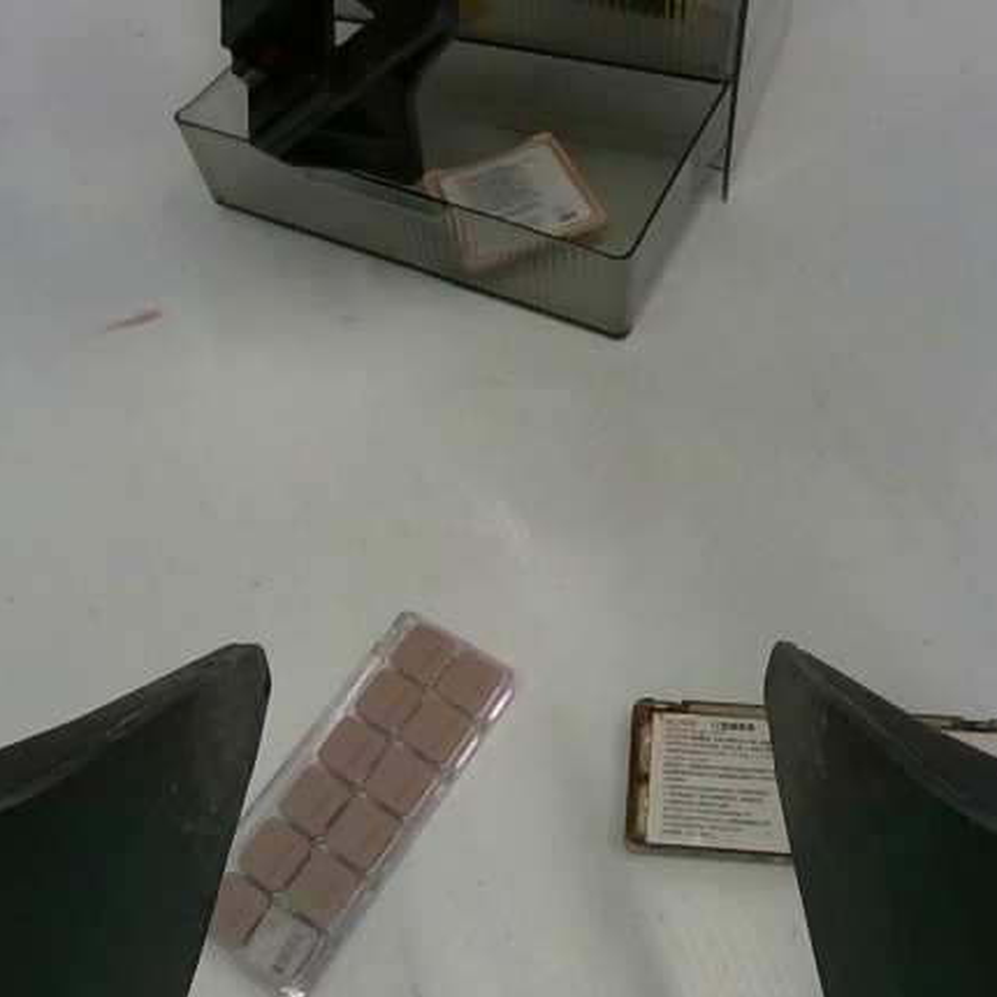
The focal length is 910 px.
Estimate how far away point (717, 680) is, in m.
0.332
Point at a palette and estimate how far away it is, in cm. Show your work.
Pixel: (337, 817)
Opposite edges: (240, 960), (460, 638)
Size in pixels = sqrt((460 - 240)^2 + (960 - 638)^2) = 390 px
Real size: about 12.8 cm
Distance from the camera = focal length * real size / size in pixels = 910 * 12.8 / 390 = 29.9 cm
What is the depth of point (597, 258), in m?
0.395
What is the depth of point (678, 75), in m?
0.420
